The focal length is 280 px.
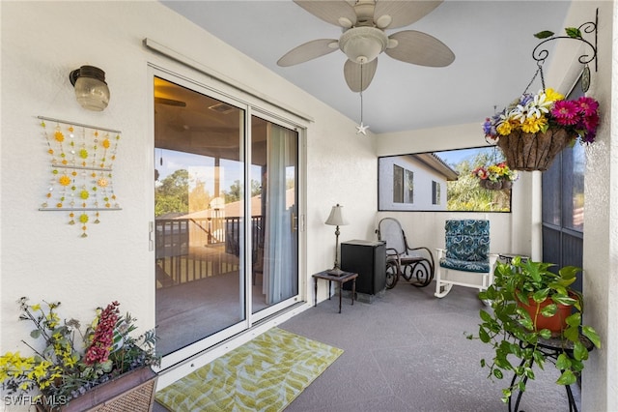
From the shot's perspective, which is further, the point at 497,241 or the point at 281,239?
the point at 497,241

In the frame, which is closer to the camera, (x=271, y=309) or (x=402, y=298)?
(x=271, y=309)

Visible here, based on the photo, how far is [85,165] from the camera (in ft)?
5.13

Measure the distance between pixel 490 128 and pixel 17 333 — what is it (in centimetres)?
255

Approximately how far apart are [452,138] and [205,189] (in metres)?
4.05

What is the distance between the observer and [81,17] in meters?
1.55

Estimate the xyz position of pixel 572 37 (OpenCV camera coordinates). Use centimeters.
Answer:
(114, -73, 121)

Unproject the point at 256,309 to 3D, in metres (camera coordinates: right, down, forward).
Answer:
(-0.54, 1.05, 2.84)

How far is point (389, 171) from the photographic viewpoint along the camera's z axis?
5.30 m

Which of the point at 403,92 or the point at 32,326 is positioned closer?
the point at 32,326

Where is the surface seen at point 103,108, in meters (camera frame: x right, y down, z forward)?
(-1.15, -0.54, 1.55)

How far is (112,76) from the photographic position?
5.51 feet

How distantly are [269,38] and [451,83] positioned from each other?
6.65 feet

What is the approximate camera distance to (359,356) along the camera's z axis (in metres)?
2.37

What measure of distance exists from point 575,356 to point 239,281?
2.31 m

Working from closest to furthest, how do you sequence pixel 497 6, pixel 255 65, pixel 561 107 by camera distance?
pixel 561 107
pixel 497 6
pixel 255 65

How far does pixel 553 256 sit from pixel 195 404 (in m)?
3.45

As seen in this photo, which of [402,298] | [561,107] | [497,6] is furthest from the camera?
[402,298]

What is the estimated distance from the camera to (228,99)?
2.47 meters

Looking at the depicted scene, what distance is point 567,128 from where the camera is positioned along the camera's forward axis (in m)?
1.23

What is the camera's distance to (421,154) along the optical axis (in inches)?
194

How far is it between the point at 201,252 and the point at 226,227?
0.31m

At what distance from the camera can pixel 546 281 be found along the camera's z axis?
123 cm
